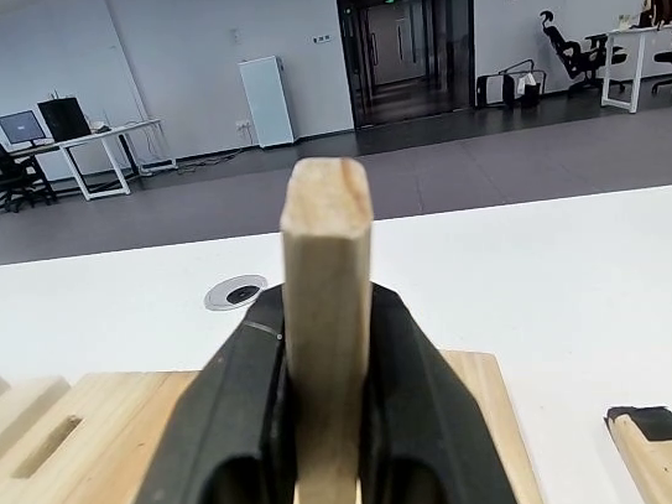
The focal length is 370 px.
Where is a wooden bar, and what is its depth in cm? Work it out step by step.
Position in the image: (327, 266)
Edges: (286, 348), (368, 348)
Size in pixels = 368 - 286 = 82 px
Physical size ≈ 1.3 cm
Distance = focal length × physical size / size in pixels = 370 × 1.3 / 82 = 5.9 cm
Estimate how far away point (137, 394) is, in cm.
17.2
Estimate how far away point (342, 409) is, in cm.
6.5
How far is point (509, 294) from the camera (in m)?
0.239
